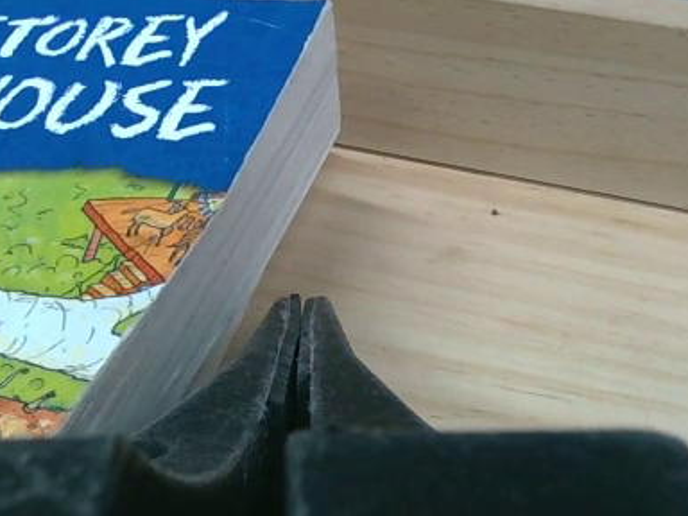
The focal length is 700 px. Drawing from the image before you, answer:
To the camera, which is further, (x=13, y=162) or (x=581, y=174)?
(x=581, y=174)

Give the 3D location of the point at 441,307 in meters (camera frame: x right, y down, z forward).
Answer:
(0.023, 0.012, 0.169)

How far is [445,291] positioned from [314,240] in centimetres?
3.6

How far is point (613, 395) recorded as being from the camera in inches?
6.09

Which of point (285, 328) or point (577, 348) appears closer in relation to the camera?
point (285, 328)

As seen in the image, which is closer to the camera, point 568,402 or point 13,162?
point 13,162

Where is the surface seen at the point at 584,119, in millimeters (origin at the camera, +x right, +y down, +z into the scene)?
(60, -34, 173)

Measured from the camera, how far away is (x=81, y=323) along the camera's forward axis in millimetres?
105

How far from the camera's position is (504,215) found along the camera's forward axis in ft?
0.61

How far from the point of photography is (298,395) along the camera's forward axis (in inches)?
3.73

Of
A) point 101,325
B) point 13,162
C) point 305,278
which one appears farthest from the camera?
point 305,278

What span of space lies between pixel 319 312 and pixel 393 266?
0.163 ft

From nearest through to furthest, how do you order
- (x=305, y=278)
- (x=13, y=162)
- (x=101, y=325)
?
(x=101, y=325) → (x=13, y=162) → (x=305, y=278)

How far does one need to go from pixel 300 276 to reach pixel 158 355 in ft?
0.21

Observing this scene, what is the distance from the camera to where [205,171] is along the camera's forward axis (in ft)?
0.41

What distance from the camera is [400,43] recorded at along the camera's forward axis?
0.564ft

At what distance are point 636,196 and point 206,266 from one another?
0.394 feet

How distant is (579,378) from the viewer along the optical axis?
15.7 centimetres

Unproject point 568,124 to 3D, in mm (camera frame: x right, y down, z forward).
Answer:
(56, -34, 175)

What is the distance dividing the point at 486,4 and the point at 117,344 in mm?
112

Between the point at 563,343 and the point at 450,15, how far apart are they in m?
0.08

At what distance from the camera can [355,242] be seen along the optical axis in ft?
0.60

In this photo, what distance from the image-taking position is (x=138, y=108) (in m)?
0.14
